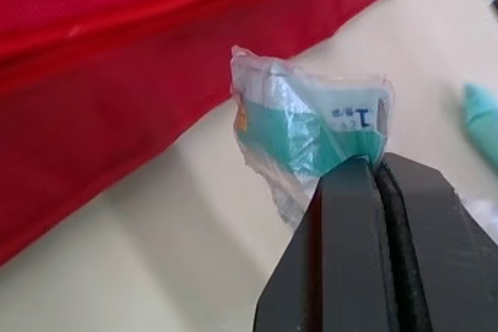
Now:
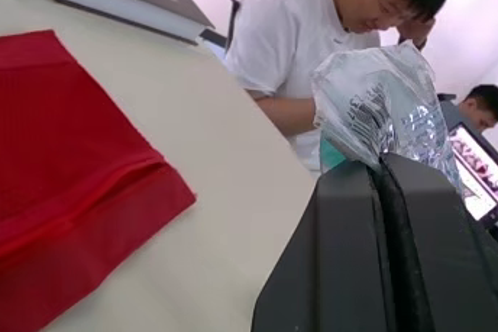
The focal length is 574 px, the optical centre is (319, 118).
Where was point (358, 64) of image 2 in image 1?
moved
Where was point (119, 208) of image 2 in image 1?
out of view
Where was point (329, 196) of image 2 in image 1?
on the gripper
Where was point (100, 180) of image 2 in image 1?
out of view
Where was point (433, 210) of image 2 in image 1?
on the gripper
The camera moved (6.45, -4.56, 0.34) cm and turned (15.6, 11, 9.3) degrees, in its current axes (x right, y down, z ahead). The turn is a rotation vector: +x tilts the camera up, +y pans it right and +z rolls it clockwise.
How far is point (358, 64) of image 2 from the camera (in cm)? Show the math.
In image 1: it moved, so can't triangulate
Estimated depth ≈ 11.2 cm
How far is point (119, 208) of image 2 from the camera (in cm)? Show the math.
In image 1: out of view, so can't triangulate
Estimated depth ≈ 35.2 cm
